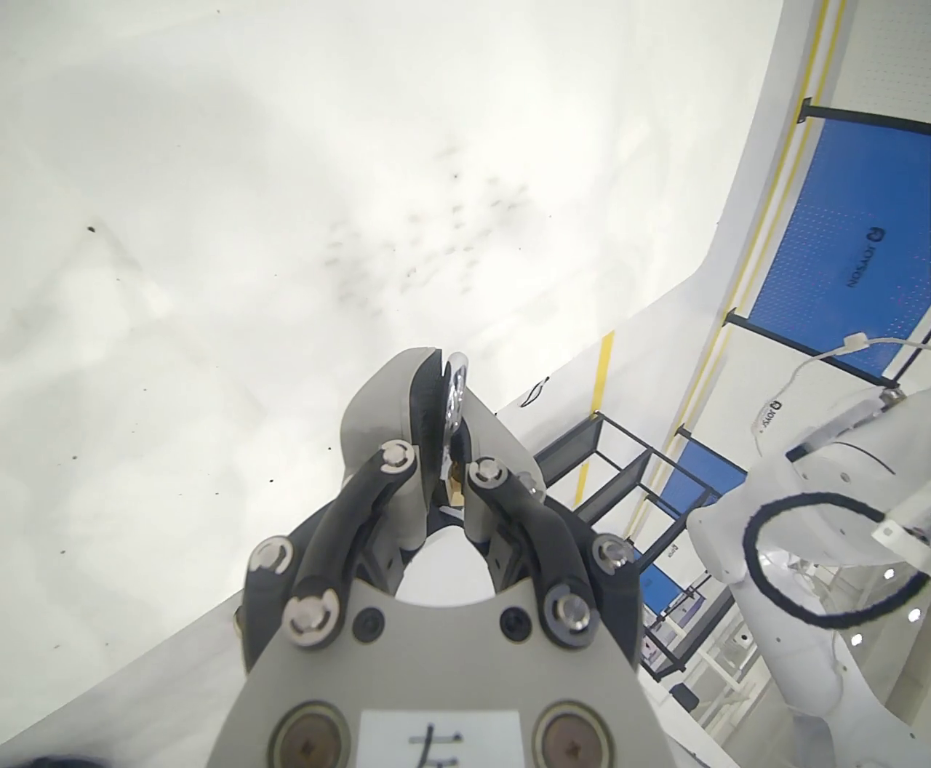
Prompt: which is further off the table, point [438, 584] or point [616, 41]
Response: point [438, 584]

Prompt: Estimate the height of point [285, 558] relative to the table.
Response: about 14.2 centimeters

